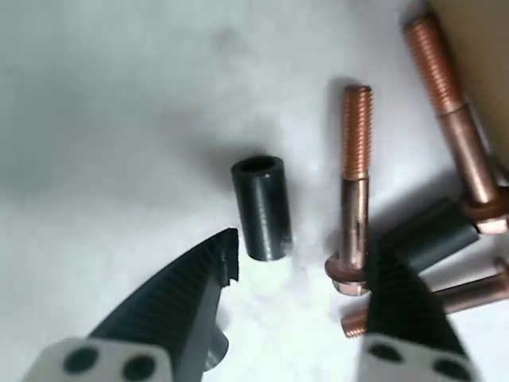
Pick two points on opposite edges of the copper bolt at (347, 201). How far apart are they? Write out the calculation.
Real size: about 7.5 cm
Edges: (345, 294), (351, 84)
Size in the image = sqrt((351 - 345)^2 + (294 - 84)^2) = 210 px
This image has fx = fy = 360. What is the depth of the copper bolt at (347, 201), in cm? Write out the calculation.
Depth = focal length * real size / size in the image = 360 * 7.5 / 210 = 12.9 cm
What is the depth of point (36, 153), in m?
0.126
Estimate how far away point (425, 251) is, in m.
0.123
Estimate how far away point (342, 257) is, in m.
0.133
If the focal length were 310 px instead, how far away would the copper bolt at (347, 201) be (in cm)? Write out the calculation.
Depth = focal length * real size / size in the image = 310 * 7.5 / 210 = 11.1 cm
